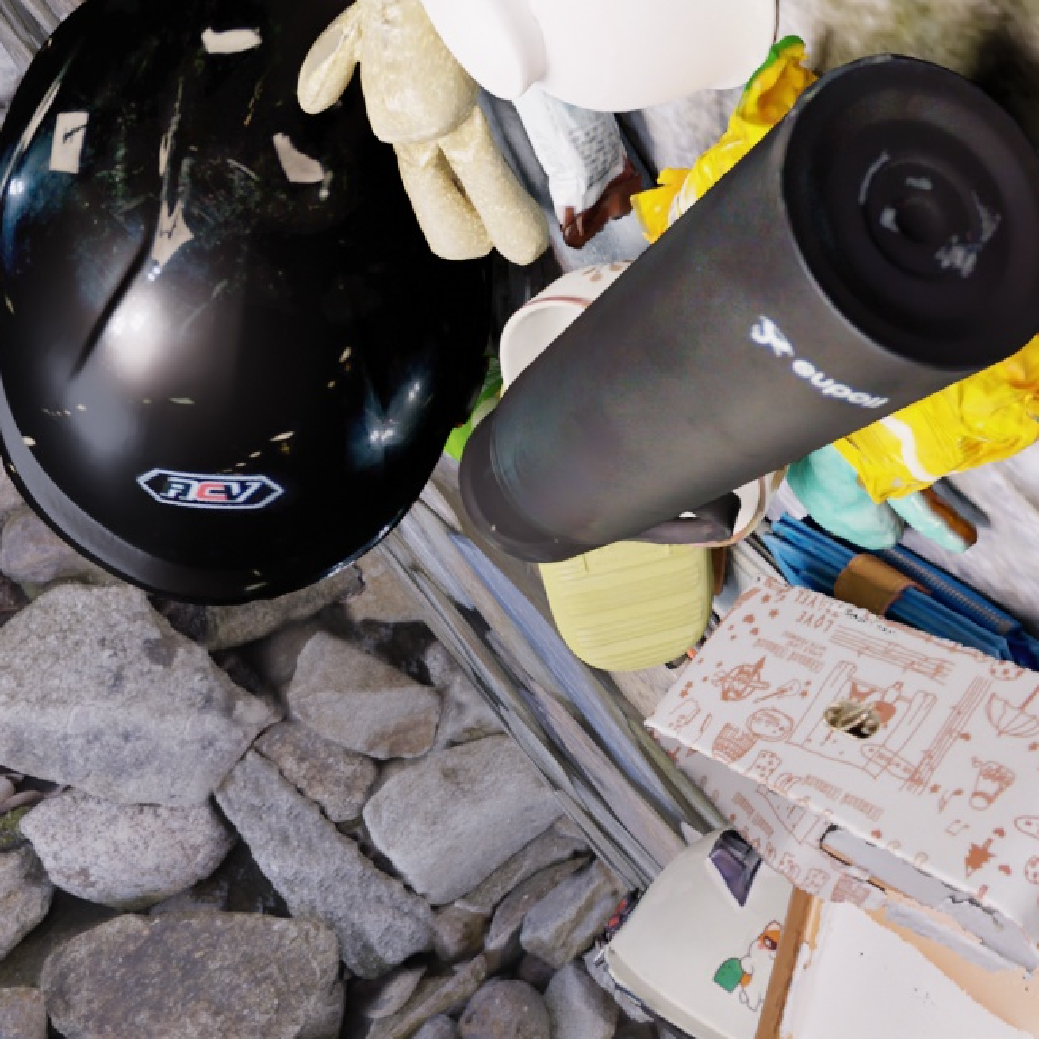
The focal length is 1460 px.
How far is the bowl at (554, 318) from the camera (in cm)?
52.5
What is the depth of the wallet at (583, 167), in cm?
57.9
